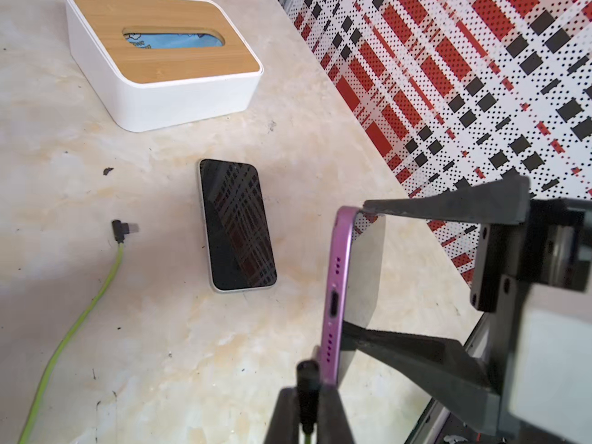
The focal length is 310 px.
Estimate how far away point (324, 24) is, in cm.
64.1
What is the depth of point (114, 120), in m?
0.321
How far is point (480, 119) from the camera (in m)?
0.494
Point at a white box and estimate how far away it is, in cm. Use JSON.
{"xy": [145, 106], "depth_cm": 30.7}
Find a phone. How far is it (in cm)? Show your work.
Position in the image: (242, 266)
Edge pixels: (230, 162), (245, 290)
Size in pixels = √((245 - 230)² + (290 - 162)²) = 129 px
Real size ≈ 14.5 cm
Depth = focal length × real size / size in pixels = 310 × 14.5 / 129 = 34.8 cm
